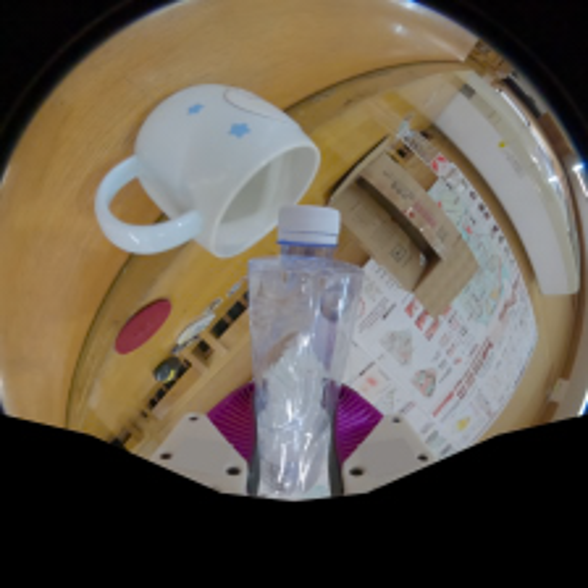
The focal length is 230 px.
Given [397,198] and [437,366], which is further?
[437,366]

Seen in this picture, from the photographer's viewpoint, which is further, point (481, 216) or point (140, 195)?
point (481, 216)

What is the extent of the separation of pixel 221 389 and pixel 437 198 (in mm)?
1027

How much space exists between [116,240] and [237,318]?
62.0cm

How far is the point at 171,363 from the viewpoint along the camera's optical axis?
0.43m

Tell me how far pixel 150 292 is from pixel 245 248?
0.372 feet

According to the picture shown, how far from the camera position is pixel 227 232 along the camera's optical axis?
0.425 ft

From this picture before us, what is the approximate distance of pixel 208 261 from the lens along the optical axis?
24.8 cm

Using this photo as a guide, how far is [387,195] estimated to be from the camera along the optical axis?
0.47 metres

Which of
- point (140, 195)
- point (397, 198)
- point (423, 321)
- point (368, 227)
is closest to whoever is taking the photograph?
point (140, 195)

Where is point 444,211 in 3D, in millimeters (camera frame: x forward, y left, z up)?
(685, -566, 308)

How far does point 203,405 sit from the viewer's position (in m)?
0.68

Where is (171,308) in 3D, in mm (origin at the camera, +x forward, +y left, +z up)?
(257, 152, -19)

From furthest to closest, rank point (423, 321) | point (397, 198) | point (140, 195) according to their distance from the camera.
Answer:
point (423, 321) → point (397, 198) → point (140, 195)

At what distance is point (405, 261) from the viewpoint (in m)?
0.52

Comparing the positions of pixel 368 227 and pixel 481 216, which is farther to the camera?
pixel 481 216

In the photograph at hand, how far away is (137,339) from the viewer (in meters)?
0.22

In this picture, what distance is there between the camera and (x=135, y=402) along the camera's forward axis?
1.462 feet

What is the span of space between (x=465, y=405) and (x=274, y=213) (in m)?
1.11

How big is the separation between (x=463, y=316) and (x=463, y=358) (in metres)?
0.17

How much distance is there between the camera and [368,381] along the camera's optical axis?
67.8 cm

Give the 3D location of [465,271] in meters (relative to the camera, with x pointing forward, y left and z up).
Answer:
(0.480, -0.455, 0.057)

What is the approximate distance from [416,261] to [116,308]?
0.61 meters
